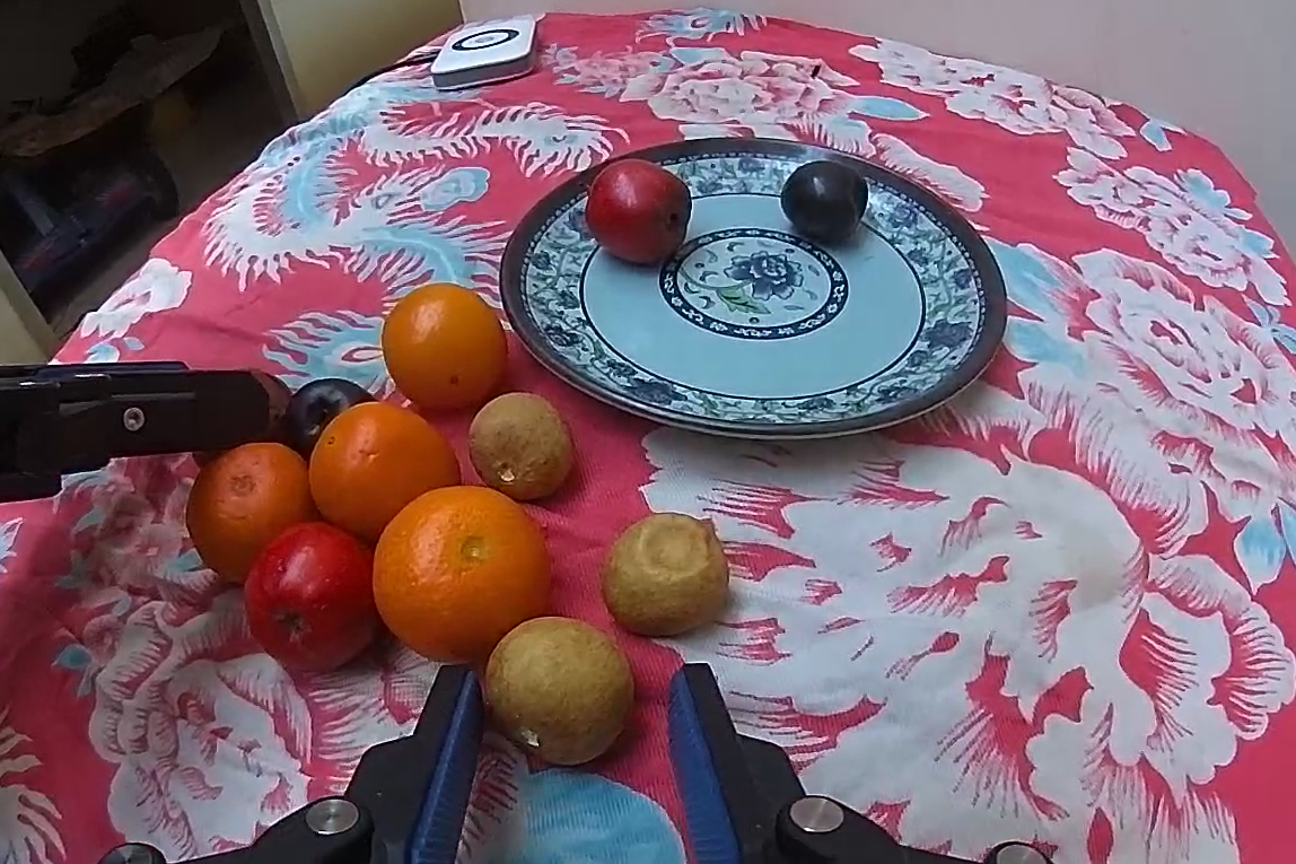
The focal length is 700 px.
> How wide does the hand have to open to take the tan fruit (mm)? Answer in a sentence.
The true width of the tan fruit is 26 millimeters.
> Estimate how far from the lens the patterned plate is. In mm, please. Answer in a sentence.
The z-distance from the camera to the patterned plate is 159 millimeters.
